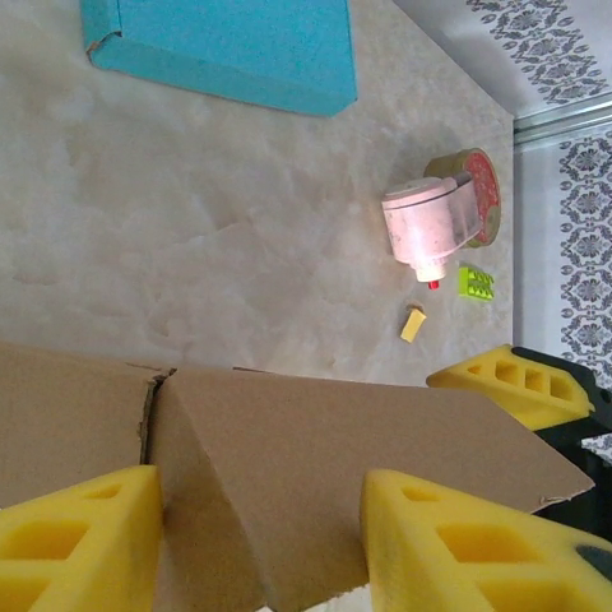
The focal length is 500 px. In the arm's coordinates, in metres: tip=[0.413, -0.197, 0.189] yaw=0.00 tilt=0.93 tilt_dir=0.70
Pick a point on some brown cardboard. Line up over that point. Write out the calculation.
Brown cardboard: at (49, 421)
Going straight down, the gripper lands at: (261, 493)
Offset right in the picture ≈ -0.009 m
Offset up in the picture ≈ 0.007 m
Picture right, in the arm's axes = (cos(yaw), sin(yaw)) = (cos(0.00), sin(0.00)) = (1.000, 0.000)
Picture up, in the arm's axes = (-sin(yaw), cos(yaw)) = (0.000, 1.000)
Move = offset right × picture right + offset up × picture up = -0.009 × (1.000, 0.000) + 0.007 × (0.000, 1.000) = (-0.009, 0.007) m
New position = tip + move = (0.413, -0.197) + (-0.009, 0.007) = (0.404, -0.190) m
Length of the move = √((-0.009)² + 0.007²) = 0.011 m
Lined up to begin with (within 0.02 m)? 0.011 < 0.02, so yes
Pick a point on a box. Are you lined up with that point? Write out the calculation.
Box: at (281, 54)
Going straight down, the gripper lands at: (261, 493)
Offset right in the picture ≈ 0.152 m
Offset up in the picture ≈ 0.213 m
Picture right, in the arm's axes = (cos(yaw), sin(yaw)) = (cos(0.00), sin(0.00)) = (1.000, 0.000)
Picture up, in the arm's axes = (-sin(yaw), cos(yaw)) = (0.000, 1.000)
Move = offset right × picture right + offset up × picture up = 0.152 × (1.000, 0.000) + 0.213 × (0.000, 1.000) = (0.152, 0.213) m
New position = tip + move = (0.413, -0.197) + (0.152, 0.213) = (0.565, 0.016) m
Length of the move = √(0.152² + 0.213²) = 0.262 m
Lined up (within 0.02 m)? 0.262 ≥ 0.02, so no
